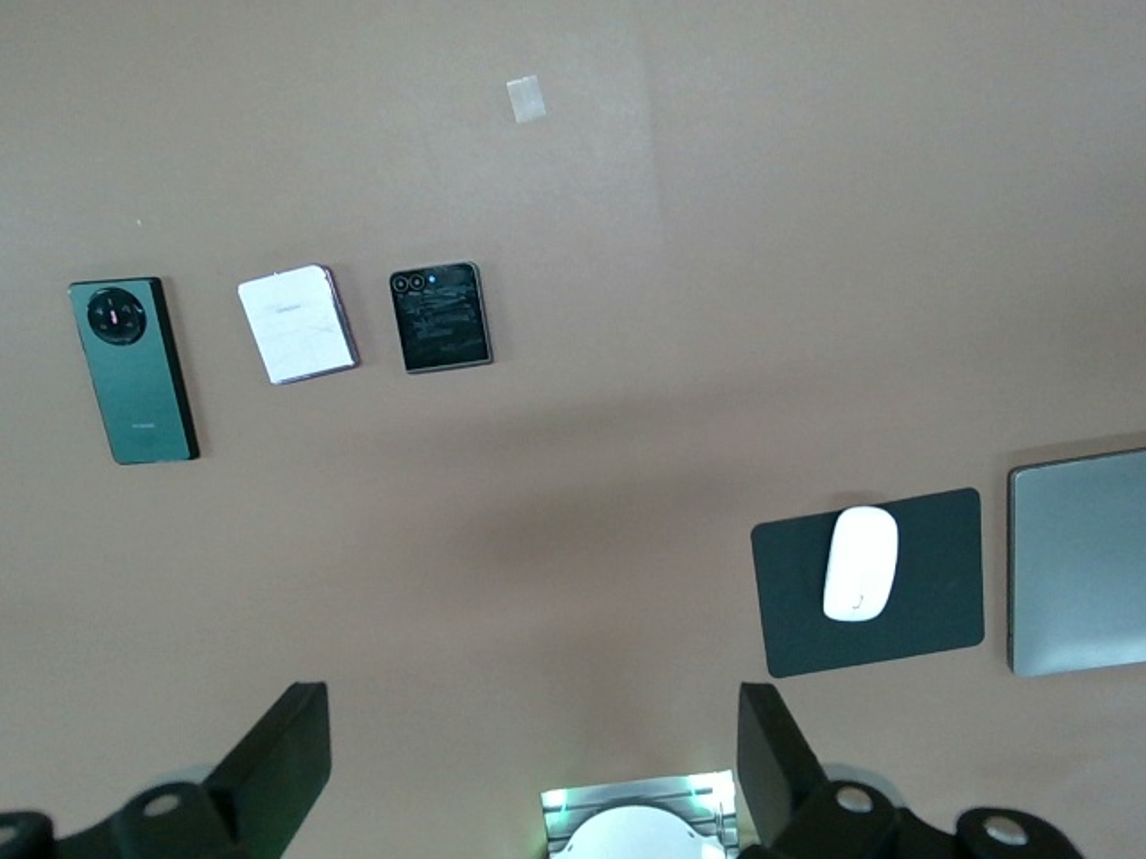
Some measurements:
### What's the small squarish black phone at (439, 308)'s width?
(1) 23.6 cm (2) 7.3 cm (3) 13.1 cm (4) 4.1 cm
(2) 7.3 cm

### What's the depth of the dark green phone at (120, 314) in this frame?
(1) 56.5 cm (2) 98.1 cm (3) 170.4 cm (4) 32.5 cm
(1) 56.5 cm

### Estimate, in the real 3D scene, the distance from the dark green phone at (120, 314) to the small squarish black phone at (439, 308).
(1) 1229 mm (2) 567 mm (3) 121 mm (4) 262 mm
(4) 262 mm

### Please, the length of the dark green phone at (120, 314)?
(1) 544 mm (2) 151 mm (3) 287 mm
(2) 151 mm

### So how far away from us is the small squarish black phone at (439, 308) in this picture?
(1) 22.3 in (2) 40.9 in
(1) 22.3 in

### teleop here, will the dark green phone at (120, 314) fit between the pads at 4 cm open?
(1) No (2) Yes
(1) No

